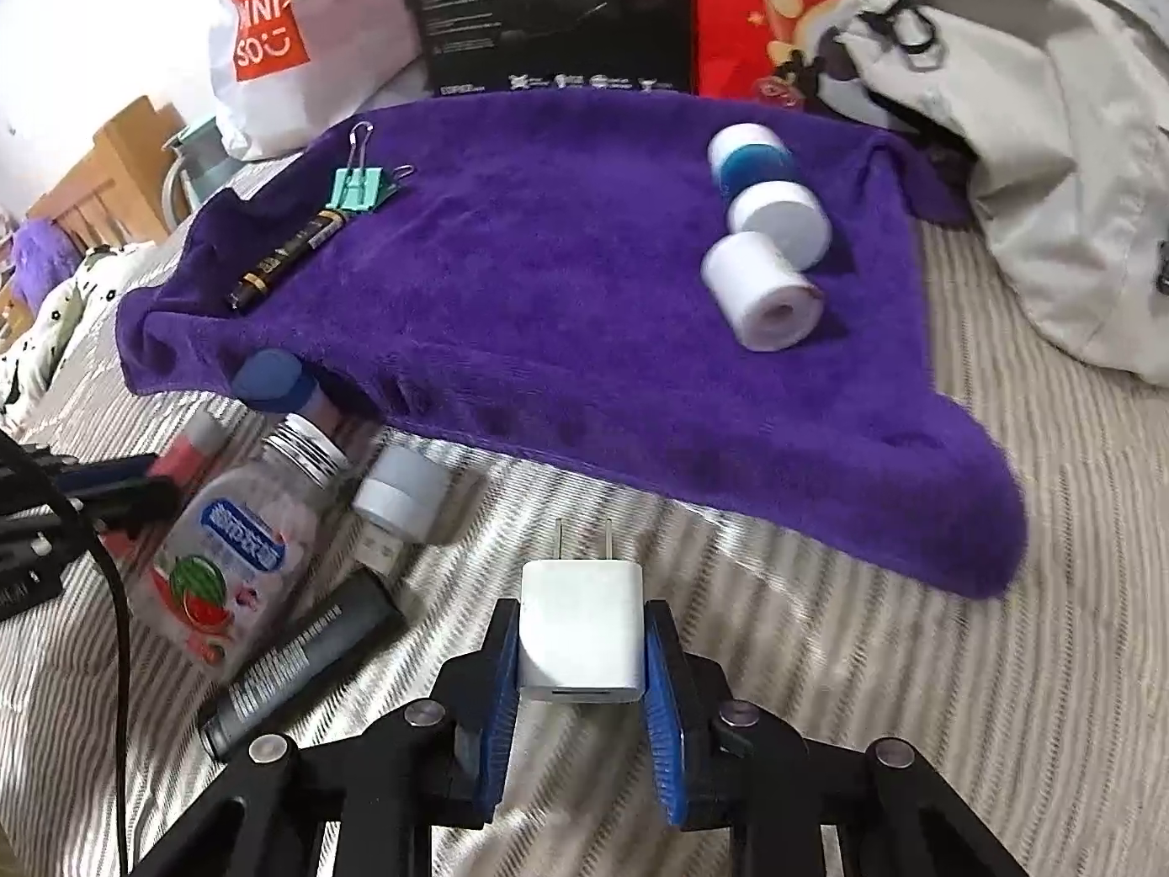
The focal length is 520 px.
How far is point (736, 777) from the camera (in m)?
0.069
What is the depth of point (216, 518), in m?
0.118
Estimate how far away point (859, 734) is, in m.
0.106
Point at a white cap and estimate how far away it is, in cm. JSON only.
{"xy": [737, 135], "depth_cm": 18.1}
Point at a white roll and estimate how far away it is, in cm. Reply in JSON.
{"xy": [770, 306], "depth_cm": 14.5}
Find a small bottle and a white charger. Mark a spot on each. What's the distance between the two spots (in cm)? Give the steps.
Small bottle: at (232, 557), depth: about 11.9 cm
White charger: at (582, 637), depth: about 10.4 cm
Offset across the image: about 9.8 cm
Depth offset = 11.9 - 10.4 = 1.5 cm
Total distance = sqrt(offset across the image^2 + depth offset^2) = sqrt(9.8^2 + 1.5^2) = 9.9 cm
